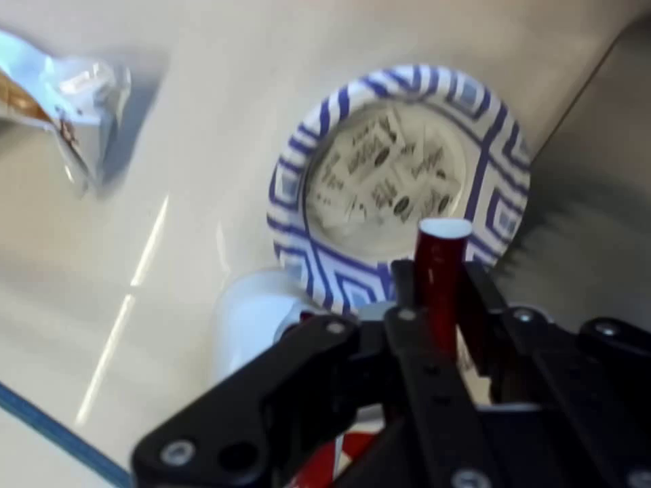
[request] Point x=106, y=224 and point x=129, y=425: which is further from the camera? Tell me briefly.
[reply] Point x=129, y=425, by depth.
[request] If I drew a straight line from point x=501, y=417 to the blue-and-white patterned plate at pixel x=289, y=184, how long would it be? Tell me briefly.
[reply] Roughly 177 mm in a straight line.
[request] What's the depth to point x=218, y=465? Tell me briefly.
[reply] The depth is 83 mm.
